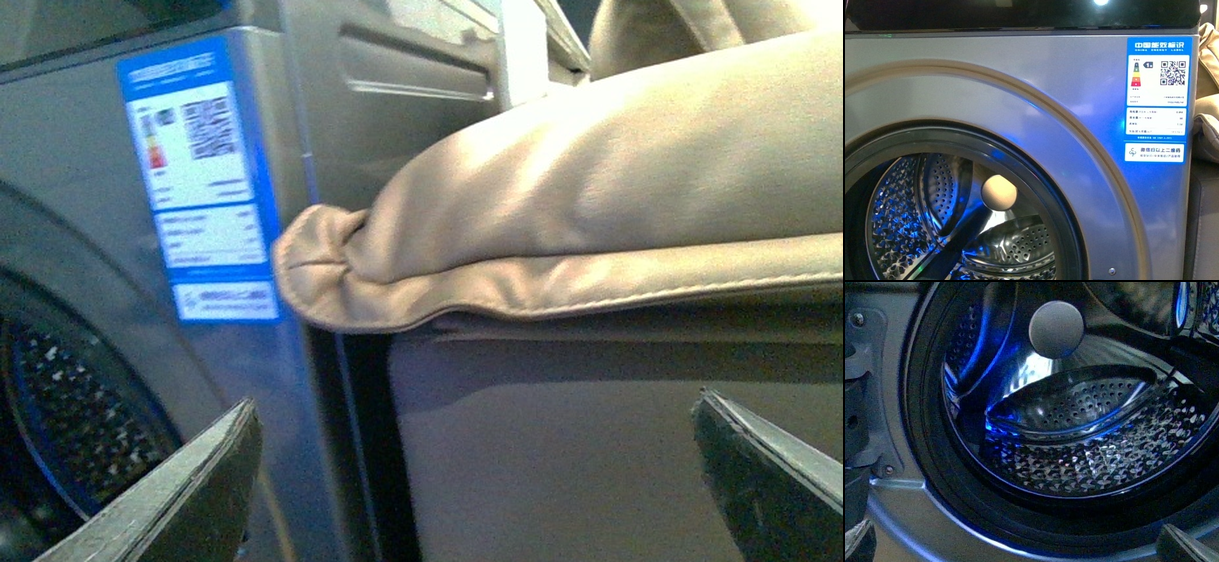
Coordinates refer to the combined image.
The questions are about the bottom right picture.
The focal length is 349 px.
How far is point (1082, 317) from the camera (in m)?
0.700
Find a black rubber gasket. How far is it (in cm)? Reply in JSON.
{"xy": [927, 429], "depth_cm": 35.0}
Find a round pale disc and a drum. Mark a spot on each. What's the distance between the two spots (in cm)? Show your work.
Round pale disc: at (1056, 329), depth ~ 71.4 cm
Drum: at (1093, 454), depth ~ 60.4 cm
Gap in the image plane ~ 26.6 cm
Depth gap = 71.4 - 60.4 = 11.0 cm
Total distance = sqrt(gap in the image plane**2 + depth gap**2) = sqrt(26.6**2 + 11.0**2) = 28.8 cm
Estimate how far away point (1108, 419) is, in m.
0.695
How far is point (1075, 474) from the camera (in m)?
0.553
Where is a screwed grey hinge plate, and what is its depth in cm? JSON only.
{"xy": [876, 412], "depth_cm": 33.2}
